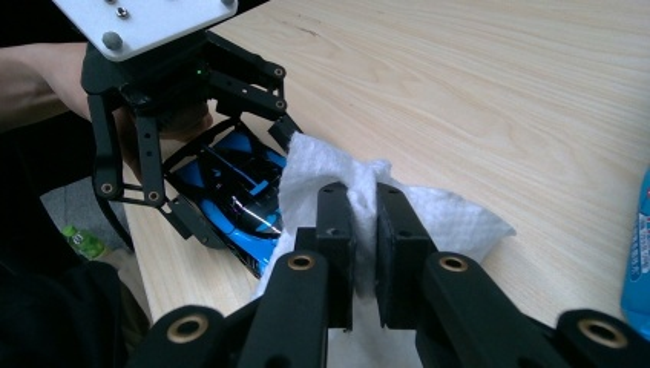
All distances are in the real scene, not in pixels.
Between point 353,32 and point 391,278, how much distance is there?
0.368 m

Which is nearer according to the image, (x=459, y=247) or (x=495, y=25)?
(x=459, y=247)

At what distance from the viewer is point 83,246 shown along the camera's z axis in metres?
1.016

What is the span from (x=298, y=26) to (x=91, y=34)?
1.153 feet

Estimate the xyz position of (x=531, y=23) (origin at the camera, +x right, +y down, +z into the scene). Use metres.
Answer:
(0.194, -0.151, 0.311)

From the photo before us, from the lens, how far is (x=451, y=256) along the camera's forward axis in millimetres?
69

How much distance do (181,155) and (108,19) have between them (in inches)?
4.02

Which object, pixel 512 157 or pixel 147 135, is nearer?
pixel 147 135

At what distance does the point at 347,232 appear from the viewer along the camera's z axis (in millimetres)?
75

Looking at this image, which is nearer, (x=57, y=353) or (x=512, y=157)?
(x=512, y=157)

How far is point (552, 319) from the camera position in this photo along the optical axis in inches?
5.51

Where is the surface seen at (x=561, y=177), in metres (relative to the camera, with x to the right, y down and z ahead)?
(0.134, -0.004, 0.187)

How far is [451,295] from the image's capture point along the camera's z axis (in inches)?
2.27

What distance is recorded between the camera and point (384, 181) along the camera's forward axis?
4.65 inches

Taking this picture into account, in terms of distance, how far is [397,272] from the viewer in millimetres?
75

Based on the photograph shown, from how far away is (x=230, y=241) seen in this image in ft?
0.606

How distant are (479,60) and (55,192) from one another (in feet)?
5.791

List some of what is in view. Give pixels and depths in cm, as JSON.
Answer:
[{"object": "white wipe", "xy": [322, 174], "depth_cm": 11.1}]
